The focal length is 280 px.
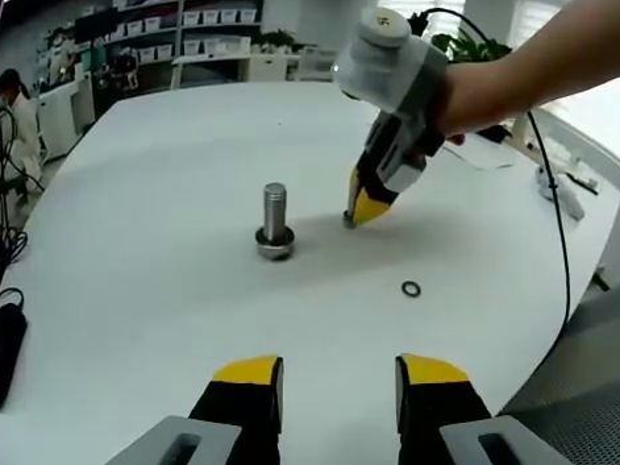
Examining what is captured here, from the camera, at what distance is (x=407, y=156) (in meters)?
0.21

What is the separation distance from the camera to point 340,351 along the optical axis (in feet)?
0.62

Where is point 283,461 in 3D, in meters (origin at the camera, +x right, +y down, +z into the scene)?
(-0.019, 0.135, 0.124)

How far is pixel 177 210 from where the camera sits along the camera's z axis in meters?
0.30

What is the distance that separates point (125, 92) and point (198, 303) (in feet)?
15.42

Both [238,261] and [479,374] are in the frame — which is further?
[238,261]

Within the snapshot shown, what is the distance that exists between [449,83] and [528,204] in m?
0.40

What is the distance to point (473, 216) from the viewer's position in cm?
34.9

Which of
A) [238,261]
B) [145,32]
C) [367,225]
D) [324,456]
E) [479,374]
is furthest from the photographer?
[145,32]

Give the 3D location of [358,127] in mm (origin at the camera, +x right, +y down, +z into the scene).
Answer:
(107, -239, 594)

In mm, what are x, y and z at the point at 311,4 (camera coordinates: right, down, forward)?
(-78, -3784, 3502)

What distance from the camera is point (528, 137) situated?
919 mm

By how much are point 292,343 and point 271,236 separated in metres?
0.10

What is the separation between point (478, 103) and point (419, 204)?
7.96 inches

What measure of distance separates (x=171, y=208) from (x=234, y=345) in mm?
194

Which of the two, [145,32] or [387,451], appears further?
[145,32]

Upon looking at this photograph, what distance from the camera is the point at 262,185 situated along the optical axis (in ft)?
1.17

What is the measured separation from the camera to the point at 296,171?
1.287 ft

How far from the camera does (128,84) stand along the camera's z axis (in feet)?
10.63

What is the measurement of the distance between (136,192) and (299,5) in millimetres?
4853

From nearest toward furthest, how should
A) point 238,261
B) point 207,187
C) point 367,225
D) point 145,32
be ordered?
point 238,261
point 367,225
point 207,187
point 145,32

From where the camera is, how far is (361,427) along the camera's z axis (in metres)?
0.14

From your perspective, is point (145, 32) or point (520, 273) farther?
point (145, 32)
